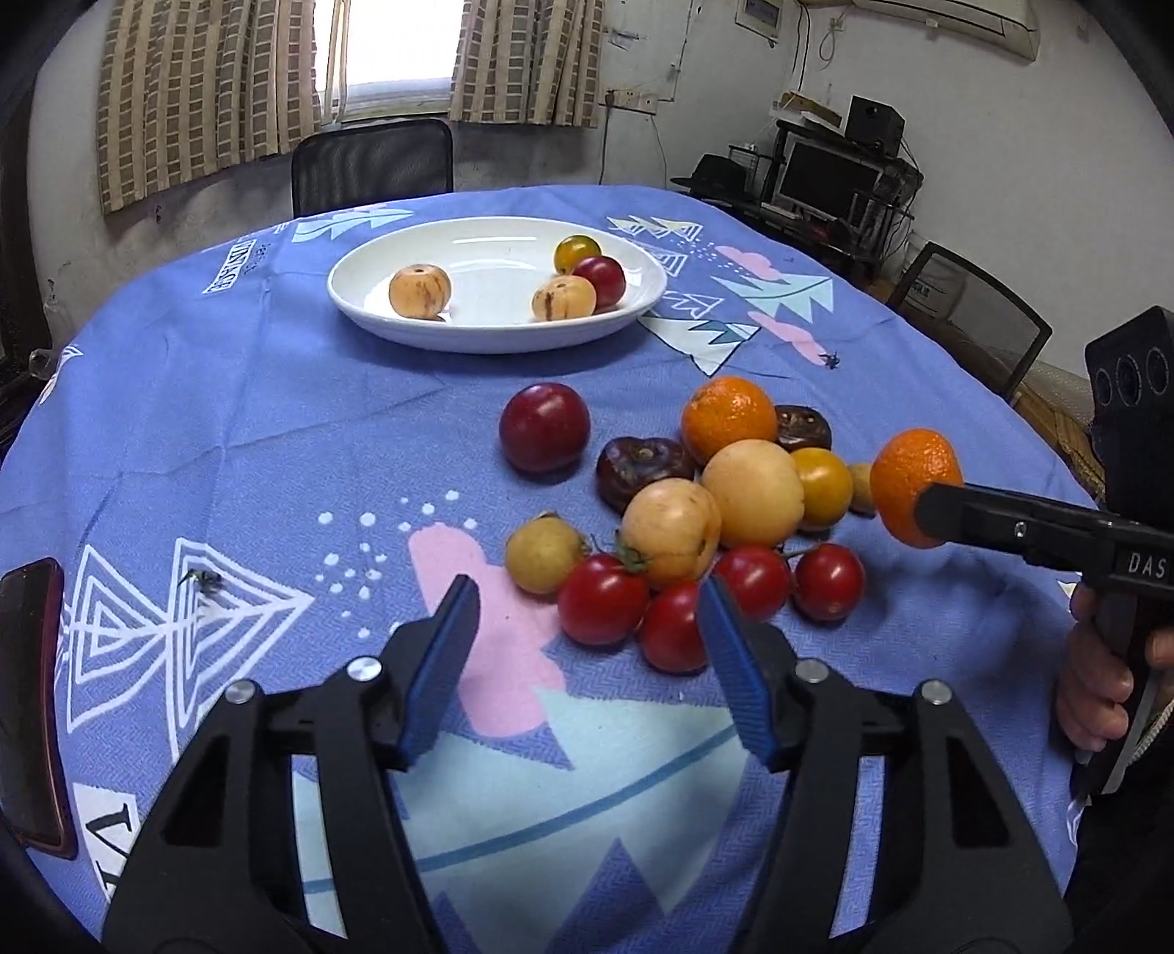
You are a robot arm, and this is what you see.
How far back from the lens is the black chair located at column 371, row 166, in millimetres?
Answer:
854 millimetres
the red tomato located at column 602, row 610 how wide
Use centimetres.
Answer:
2.6 centimetres
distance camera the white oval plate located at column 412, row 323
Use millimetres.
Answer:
219 millimetres
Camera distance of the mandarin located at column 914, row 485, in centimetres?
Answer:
12.6 centimetres
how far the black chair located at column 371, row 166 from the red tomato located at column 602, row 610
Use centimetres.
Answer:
120.6 centimetres
